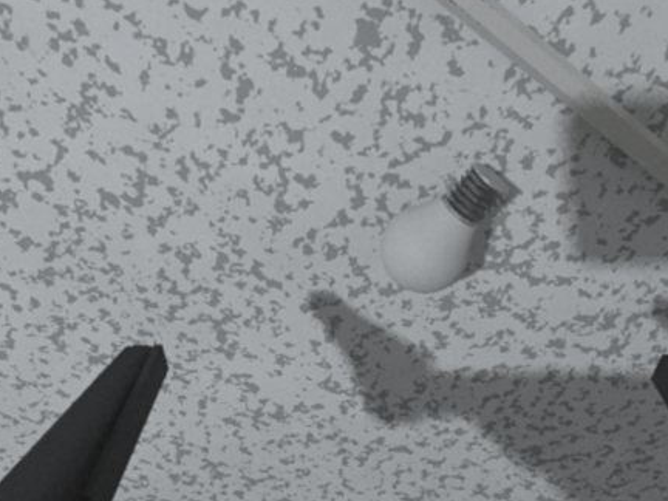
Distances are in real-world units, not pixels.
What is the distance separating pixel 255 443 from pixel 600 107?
6.69 inches

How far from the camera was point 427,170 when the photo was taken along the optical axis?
134 millimetres

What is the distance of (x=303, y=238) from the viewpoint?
0.487 ft

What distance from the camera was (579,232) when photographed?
0.143 metres

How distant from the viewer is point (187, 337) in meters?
0.173

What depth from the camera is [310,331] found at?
6.66 inches

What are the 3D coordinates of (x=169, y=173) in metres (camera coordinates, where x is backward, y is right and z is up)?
(-0.138, -0.045, 0.021)

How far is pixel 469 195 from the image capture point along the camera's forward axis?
0.120 m

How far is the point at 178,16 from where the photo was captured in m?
0.115

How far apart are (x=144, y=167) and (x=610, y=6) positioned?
0.121m

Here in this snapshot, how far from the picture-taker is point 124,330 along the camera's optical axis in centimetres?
17.2

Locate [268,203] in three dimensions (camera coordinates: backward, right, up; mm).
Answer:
(-142, -18, 13)

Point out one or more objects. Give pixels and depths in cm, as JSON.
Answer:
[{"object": "pencil", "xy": [520, 44], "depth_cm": 10.8}, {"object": "bulb", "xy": [439, 232], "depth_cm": 12.2}]
